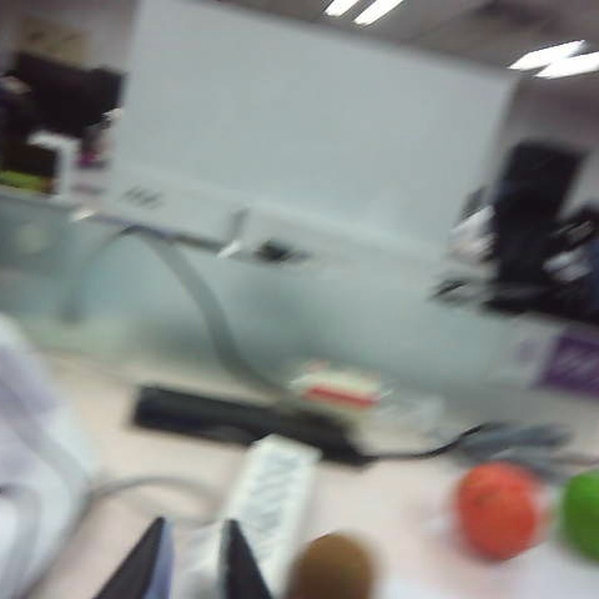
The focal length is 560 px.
left or right from the jaws to the kiwi at x=332, y=567	right
jaw tip to the power strip at x=272, y=486 distance (millimetres)	389
end effector advance needed to reach the kiwi at x=332, y=567 (millimetres)	179
EE vertical move in image to aim at the kiwi at x=332, y=567	down
